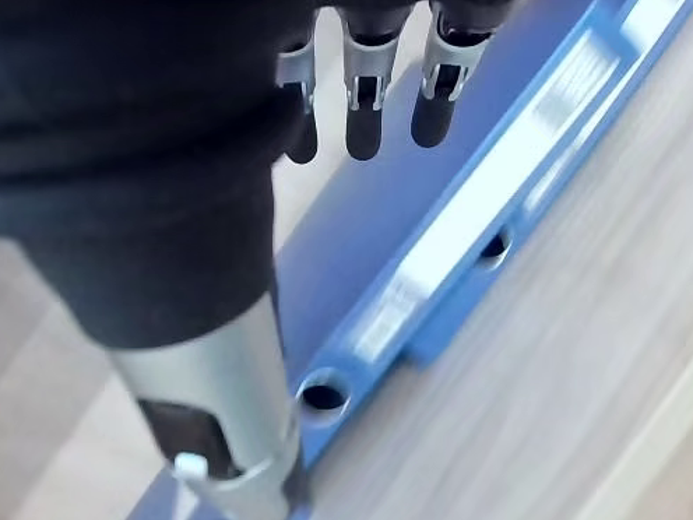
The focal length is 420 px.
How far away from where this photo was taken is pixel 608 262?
213 millimetres

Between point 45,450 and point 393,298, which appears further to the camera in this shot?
point 45,450

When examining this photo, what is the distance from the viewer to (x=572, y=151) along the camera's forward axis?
0.833 ft

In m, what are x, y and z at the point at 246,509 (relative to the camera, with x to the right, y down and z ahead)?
(-0.019, 0.048, 0.080)

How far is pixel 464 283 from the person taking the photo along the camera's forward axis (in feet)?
0.852

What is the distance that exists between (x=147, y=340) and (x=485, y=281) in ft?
0.770

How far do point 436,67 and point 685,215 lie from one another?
0.463ft

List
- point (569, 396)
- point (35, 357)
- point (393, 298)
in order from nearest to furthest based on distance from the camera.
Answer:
1. point (569, 396)
2. point (393, 298)
3. point (35, 357)

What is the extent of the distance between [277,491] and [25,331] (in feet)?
1.419

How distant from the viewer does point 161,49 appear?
4.1 cm

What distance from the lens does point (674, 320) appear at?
0.173 m

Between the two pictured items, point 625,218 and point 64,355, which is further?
point 64,355

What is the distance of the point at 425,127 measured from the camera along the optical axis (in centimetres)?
16.3

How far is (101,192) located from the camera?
0.045 m

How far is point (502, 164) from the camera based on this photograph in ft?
0.736

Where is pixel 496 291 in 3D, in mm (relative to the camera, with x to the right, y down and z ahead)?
(92, 19, 265)

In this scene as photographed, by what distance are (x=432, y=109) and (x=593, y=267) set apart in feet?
0.415

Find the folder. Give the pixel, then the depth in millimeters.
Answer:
(496,178), 226 millimeters
